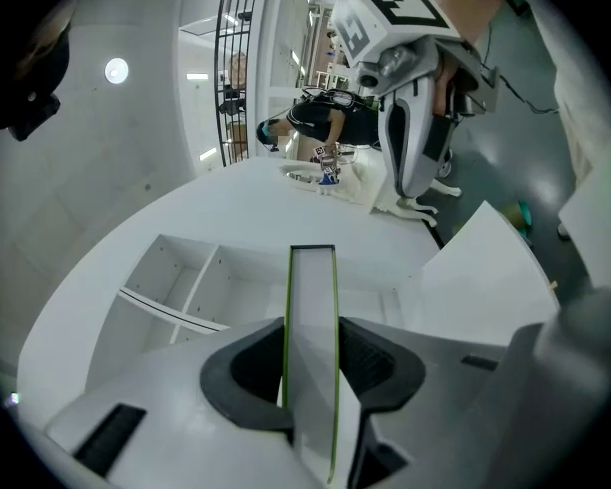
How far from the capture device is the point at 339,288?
2.357 ft

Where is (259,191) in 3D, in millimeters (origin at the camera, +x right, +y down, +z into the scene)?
(-389, -446, 1207)

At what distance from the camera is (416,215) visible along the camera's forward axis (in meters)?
1.21

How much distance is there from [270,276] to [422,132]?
25.38 inches

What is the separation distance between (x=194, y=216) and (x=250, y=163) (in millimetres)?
1096

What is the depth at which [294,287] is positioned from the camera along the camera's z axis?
0.10 meters

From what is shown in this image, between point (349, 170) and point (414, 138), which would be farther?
point (349, 170)

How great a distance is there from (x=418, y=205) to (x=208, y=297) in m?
1.64

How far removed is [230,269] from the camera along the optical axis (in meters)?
0.62

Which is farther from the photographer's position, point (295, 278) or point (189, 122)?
point (189, 122)

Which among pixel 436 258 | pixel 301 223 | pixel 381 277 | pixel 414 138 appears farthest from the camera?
pixel 301 223

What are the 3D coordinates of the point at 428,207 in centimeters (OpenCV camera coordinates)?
(118.3, -35.7, 118.6)

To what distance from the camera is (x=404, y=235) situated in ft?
3.53

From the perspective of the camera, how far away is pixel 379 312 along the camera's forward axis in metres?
0.66

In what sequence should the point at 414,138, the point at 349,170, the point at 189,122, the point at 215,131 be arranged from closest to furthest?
the point at 414,138 → the point at 349,170 → the point at 189,122 → the point at 215,131

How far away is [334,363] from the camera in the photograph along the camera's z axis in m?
0.07

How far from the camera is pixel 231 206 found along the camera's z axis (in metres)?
1.03

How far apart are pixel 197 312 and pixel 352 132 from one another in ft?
4.63

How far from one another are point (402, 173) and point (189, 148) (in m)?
5.73

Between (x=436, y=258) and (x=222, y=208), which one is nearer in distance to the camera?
(x=436, y=258)

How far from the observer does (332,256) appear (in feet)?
0.33

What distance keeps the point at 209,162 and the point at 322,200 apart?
16.706 feet

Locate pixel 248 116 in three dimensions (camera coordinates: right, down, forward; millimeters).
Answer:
(-1350, -2984, 2781)
